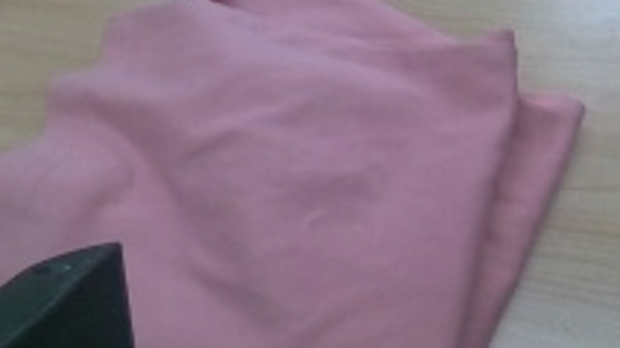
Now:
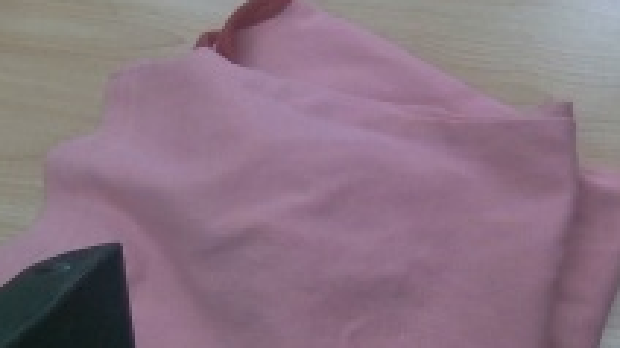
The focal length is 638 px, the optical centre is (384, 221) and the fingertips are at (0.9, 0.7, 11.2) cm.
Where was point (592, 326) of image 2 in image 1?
[528, 223]
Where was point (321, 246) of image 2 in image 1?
[288, 148]
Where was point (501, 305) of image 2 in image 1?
[444, 198]
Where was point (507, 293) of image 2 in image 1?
[449, 189]
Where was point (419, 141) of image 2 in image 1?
[379, 68]
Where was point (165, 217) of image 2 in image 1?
[151, 129]
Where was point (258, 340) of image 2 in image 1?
[230, 225]
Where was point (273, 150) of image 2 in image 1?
[249, 71]
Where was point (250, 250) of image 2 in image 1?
[225, 152]
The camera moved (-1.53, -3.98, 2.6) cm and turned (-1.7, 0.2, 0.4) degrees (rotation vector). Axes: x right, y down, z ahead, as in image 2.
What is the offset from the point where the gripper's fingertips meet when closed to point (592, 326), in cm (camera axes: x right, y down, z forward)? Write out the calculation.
Match in image 1: (528, 223)
Lens distortion: small
Corrected for the turn = (528, 223) rotated by (1.7, -0.2, -0.4) degrees = (526, 203)
Parallax in y = 203 - 326 = -123 px
Pixels from centre = 203 - 221 = -18 px
Depth = (focal length * move down - pixels from centre * move ahead) / parallax = (638 * (-3.98) - (-18) * 2.6) / (-123) = (-2539.24 - (-46.8)) / (-123) = -2492.44 / (-123) = 20.3 cm
Right of the camera = (x - centre x) * depth / focal length = (592 - 384) * 20.3 / 638 = 6.6 cm
Down from the camera = (y - centre y) * depth / focal length = (326 - 221) * 20.3 / 638 = 3.3 cm
Offset = (right, down, depth) - fingertips = (6.6, 3.3, 20.3) - (0.9, 0.7, 11.2) = (5.7, 2.6, 9.1) cm
Between the fingers? no
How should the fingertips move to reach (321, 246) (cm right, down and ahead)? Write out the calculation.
Match in image 1: (288, 148)
Lens distortion: small
Corrected for the turn = (288, 148) rotated by (1.7, -0.2, -0.4) degrees = (285, 129)
Parallax in y = 129 - 246 = -117 px
Pixels from centre = 129 - 221 = -92 px
Depth = (focal length * move down - pixels from centre * move ahead) / parallax = (638 * (-3.98) - (-92) * 2.6) / (-117) = (-2539.24 - (-239.2)) / (-117) = -2300.04 / (-117) = 19.7 cm
Right of the camera = (x - centre x) * depth / focal length = (321 - 384) * 19.7 / 638 = -1.9 cm
Down from the camera = (y - centre y) * depth / focal length = (246 - 221) * 19.7 / 638 = 0.8 cm
Offset = (right, down, depth) - fingertips = (-1.9, 0.8, 19.7) - (0.9, 0.7, 11.2) = (-2.8, 0.1, 8.5) cm
Between the fingers? no
